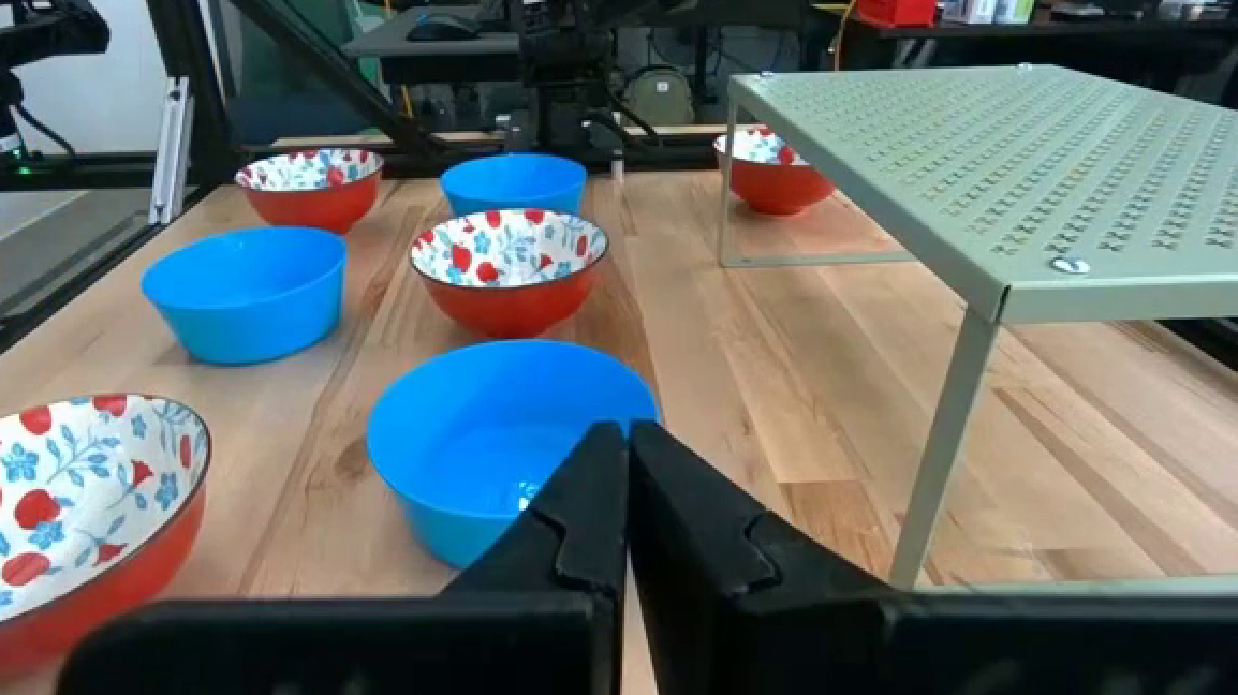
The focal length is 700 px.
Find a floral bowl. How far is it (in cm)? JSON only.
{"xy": [325, 202], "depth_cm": 54.7}
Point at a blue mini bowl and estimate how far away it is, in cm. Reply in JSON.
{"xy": [500, 181], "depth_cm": 61.7}
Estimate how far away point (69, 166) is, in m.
0.718
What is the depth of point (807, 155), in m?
0.326
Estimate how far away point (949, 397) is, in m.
0.214
